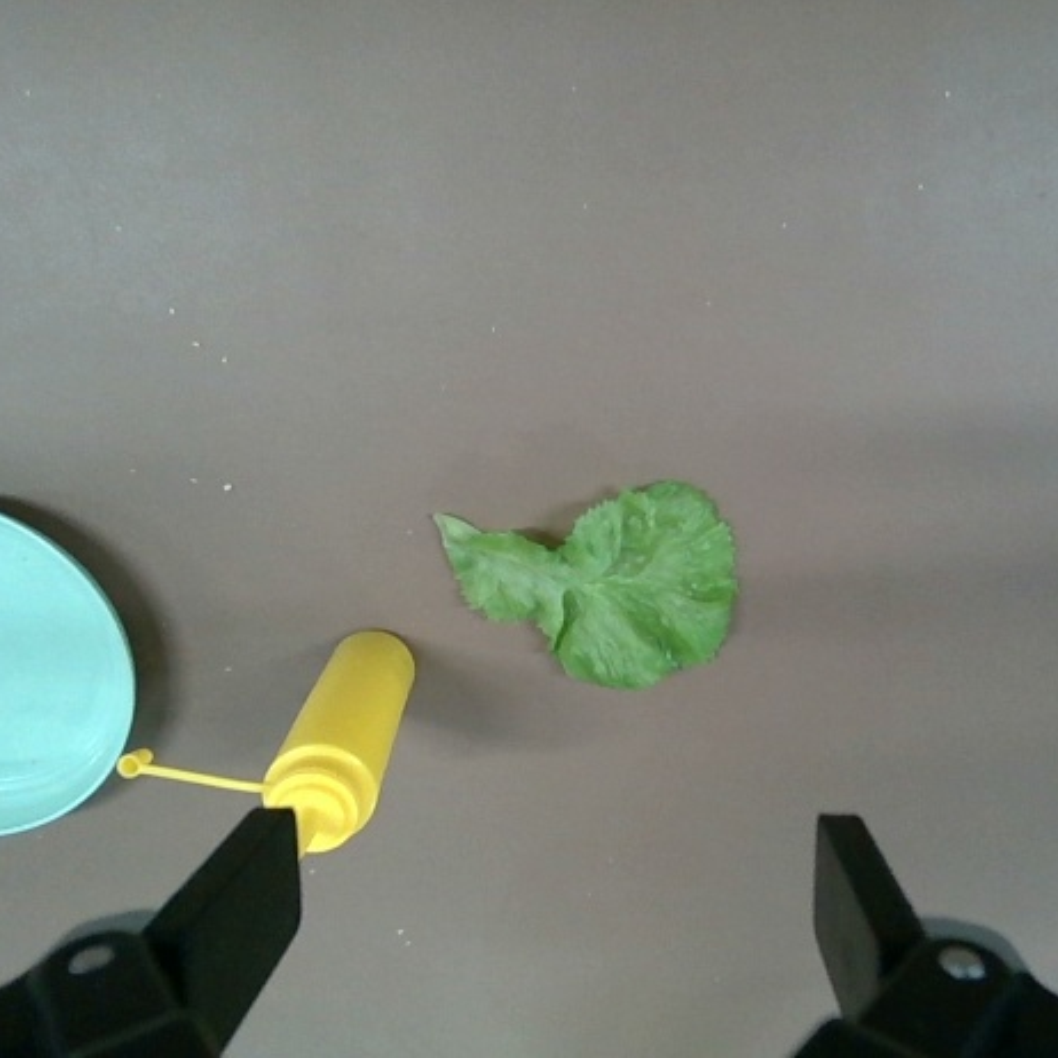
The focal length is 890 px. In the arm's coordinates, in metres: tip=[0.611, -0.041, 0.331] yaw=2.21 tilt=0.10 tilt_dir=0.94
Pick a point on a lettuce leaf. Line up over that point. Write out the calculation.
Lettuce leaf: at (630, 601)
Where the gripper would land: (579, 493)
Offset right in the picture ≈ 0.026 m
Offset up in the picture ≈ -0.058 m
Picture right, in the arm's axes = (cos(yaw), sin(yaw)) = (cos(2.21), sin(2.21)) = (-0.597, 0.803)
Picture up, in the arm's axes = (-sin(yaw), cos(yaw)) = (-0.803, -0.597)
Move = offset right · picture right + offset up · picture up = 0.026 · (-0.597, 0.803) + (-0.058) · (-0.803, -0.597) = (0.031, 0.056) m
New position = tip + move = (0.611, -0.041) + (0.031, 0.056) = (0.642, 0.015) m
Distance to move = √(0.031² + 0.056²) = 0.064 m
Lined up to begin with (within 0.02 m)? 0.064 ≥ 0.02, so no
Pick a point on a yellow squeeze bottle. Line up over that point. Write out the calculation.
Yellow squeeze bottle: at (326, 772)
Where the gripper would land: (579, 493)
Offset right in the picture ≈ -0.107 m
Offset up in the picture ≈ -0.091 m
Picture right, in the arm's axes = (cos(yaw), sin(yaw)) = (cos(2.21), sin(2.21)) = (-0.597, 0.803)
Picture up, in the arm's axes = (-sin(yaw), cos(yaw)) = (-0.803, -0.597)
Move = offset right · picture right + offset up · picture up = -0.107 · (-0.597, 0.803) + (-0.091) · (-0.803, -0.597) = (0.137, -0.032) m
New position = tip + move = (0.611, -0.041) + (0.137, -0.032) = (0.748, -0.073) m
Distance to move = √(0.137² + (-0.032)²) = 0.141 m
Lined up to begin with (within 0.02 m)? 0.141 ≥ 0.02, so no
